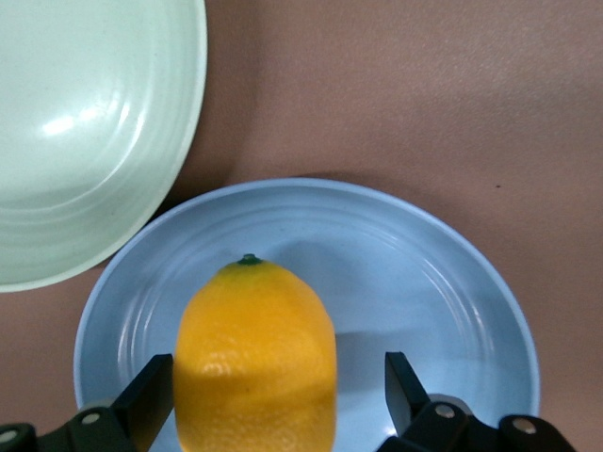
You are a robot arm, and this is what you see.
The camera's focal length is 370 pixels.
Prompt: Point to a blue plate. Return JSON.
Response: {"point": [424, 282]}

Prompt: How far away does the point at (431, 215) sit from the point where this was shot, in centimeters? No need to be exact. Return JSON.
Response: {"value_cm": 14}

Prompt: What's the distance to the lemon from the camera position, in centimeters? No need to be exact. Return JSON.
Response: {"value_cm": 12}

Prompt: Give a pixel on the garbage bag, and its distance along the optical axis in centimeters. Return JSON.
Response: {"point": null, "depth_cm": null}

